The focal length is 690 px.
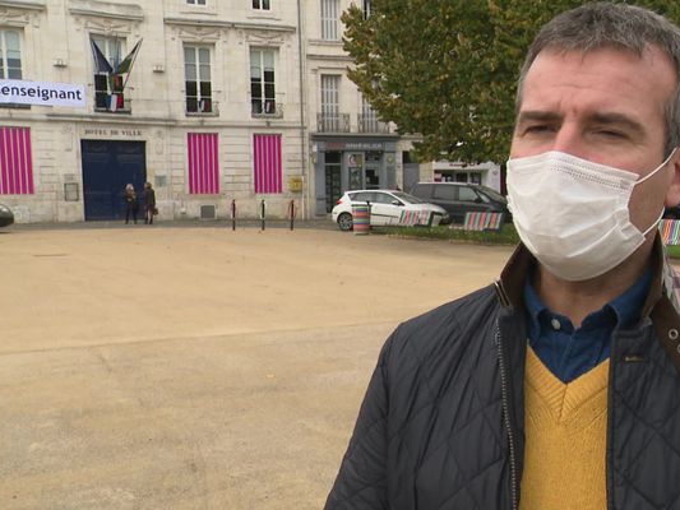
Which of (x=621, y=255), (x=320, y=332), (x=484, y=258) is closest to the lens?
(x=621, y=255)

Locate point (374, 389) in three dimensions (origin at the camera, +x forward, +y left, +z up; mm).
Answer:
(1784, -89, -346)

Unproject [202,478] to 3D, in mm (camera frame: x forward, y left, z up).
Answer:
(3811, 752, -1223)

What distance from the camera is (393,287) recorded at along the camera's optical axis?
10.6 meters

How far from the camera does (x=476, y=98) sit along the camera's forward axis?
16.1 m

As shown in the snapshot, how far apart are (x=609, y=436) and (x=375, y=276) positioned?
10529mm

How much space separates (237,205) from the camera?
33027mm

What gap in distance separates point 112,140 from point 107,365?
87.1 ft

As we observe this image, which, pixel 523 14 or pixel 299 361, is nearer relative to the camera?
pixel 299 361

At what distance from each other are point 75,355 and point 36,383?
3.01 feet

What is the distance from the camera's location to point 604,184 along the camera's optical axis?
5.16 ft

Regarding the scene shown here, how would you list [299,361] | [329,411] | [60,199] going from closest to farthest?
[329,411], [299,361], [60,199]

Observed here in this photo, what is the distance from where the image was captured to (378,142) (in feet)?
115

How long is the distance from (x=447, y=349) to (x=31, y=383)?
4.82m

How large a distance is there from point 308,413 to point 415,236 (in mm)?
15813

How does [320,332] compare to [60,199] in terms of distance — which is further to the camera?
[60,199]

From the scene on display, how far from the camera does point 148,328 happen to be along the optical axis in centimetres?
769

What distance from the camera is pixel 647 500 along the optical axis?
4.48 feet

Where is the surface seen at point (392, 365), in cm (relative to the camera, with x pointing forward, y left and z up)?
(178, -13, -28)

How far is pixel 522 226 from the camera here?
5.49 ft

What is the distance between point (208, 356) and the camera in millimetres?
6409

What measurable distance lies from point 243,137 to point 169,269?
20.9 meters
